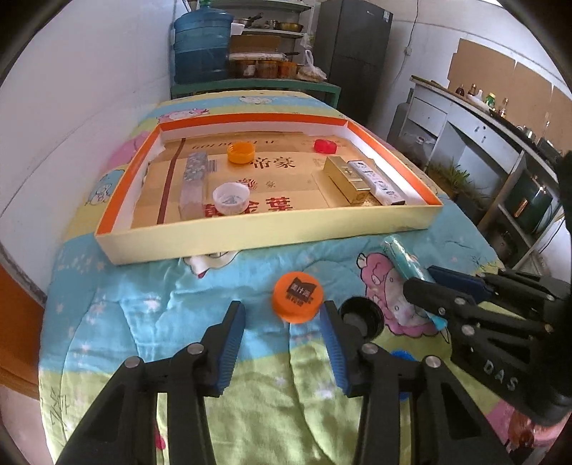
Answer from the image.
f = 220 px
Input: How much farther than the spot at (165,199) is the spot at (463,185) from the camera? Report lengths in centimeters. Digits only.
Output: 78.1
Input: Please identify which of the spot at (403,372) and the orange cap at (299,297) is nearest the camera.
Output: spot at (403,372)
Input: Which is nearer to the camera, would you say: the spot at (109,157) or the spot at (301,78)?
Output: spot at (109,157)
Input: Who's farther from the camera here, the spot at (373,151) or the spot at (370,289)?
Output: spot at (373,151)
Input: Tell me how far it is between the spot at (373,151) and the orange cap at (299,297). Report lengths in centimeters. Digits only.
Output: 24.8
